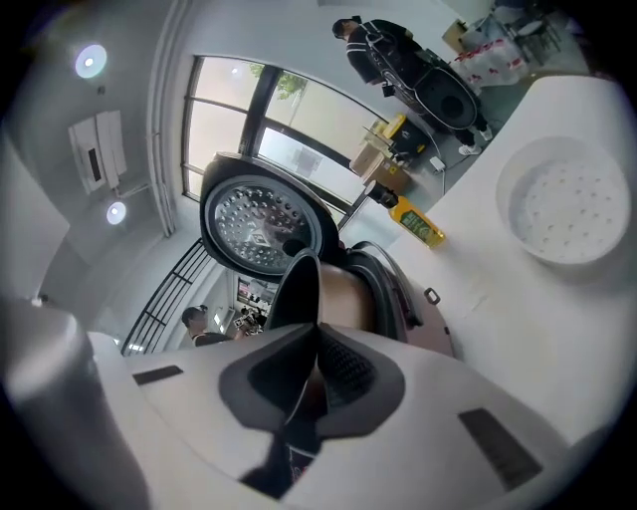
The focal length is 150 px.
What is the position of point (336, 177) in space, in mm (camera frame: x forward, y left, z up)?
(2700, -340, 1410)

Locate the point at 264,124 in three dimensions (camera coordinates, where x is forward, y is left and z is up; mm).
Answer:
(2122, 984, 2281)

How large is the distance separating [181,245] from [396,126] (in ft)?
19.04

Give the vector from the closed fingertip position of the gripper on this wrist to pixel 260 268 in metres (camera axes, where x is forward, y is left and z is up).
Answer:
(0.232, 0.132, 0.013)

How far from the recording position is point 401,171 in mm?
1663

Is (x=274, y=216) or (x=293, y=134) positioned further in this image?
(x=293, y=134)

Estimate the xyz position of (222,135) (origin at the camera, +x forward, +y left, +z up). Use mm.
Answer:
(2268, 1953, 2330)

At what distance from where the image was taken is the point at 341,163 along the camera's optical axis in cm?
248.6

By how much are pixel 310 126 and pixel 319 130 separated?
0.19 meters

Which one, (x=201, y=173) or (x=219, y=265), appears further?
(x=219, y=265)

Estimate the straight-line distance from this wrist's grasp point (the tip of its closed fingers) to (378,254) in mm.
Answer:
146

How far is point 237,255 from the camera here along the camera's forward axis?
317 millimetres

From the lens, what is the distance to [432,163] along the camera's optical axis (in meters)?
1.28

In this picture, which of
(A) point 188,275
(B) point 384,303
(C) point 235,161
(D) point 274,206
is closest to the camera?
(B) point 384,303

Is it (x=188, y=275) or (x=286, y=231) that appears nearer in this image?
(x=286, y=231)

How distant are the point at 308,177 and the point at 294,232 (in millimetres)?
2877

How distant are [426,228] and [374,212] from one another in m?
2.25

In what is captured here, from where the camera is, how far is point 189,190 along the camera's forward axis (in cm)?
326.7

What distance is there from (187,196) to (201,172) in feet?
3.45

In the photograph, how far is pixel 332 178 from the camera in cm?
272.6

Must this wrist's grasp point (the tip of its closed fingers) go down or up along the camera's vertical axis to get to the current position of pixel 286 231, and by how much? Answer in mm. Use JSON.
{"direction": "up", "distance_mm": 90}

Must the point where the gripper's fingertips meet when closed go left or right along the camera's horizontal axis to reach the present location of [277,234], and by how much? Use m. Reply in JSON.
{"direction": "left", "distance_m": 0.073}

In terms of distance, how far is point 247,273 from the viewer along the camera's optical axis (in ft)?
1.12

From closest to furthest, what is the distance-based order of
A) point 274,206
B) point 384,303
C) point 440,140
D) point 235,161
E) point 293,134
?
1. point 384,303
2. point 235,161
3. point 274,206
4. point 440,140
5. point 293,134

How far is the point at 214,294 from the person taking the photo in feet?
12.89

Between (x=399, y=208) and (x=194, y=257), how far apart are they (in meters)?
5.14

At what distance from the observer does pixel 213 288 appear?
3.53 meters
